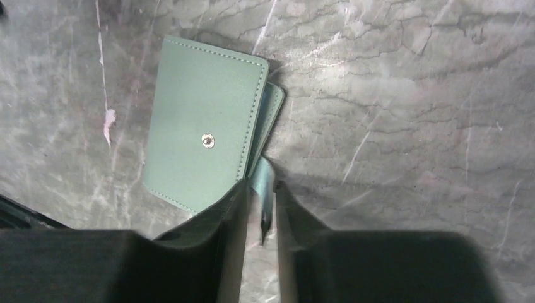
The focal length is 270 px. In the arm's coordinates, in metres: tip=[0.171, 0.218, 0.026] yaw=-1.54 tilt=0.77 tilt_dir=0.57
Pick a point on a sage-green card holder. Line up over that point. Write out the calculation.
Sage-green card holder: at (216, 107)
Where the gripper would land: (276, 175)
Offset right in the image ≈ -0.031 m
Offset up in the image ≈ 0.040 m
Image right, in the arm's axes = (cos(yaw), sin(yaw)) = (cos(-1.54), sin(-1.54)) = (0.031, -1.000)
Image up, in the arm's axes = (-sin(yaw), cos(yaw)) = (1.000, 0.031)
Move = offset right × image right + offset up × image up = -0.031 × (0.031, -1.000) + 0.040 × (1.000, 0.031) = (0.039, 0.032) m
New position = tip + move = (0.171, 0.218) + (0.039, 0.032) = (0.210, 0.250) m
Length of the move = √(0.039² + 0.032²) = 0.050 m
Lined up before the move (within 0.02 m)? 0.050 ≥ 0.02, so no
